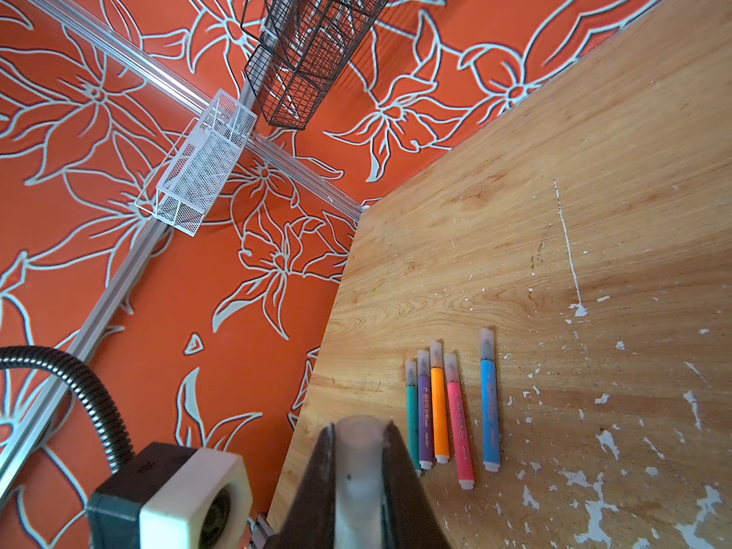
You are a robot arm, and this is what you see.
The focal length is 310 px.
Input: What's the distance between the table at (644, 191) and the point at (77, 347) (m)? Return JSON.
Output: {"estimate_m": 0.813}
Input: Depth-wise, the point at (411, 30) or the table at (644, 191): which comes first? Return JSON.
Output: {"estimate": "table at (644, 191)"}
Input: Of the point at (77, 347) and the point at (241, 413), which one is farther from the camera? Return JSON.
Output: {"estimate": "point at (241, 413)"}
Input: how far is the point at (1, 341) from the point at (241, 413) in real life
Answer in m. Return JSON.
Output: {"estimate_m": 0.408}
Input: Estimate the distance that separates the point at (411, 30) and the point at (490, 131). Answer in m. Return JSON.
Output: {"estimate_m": 0.206}
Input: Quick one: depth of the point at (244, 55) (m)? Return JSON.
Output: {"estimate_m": 0.600}
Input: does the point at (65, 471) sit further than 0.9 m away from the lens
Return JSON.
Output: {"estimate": false}
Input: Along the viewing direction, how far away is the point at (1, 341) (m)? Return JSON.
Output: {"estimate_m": 0.485}
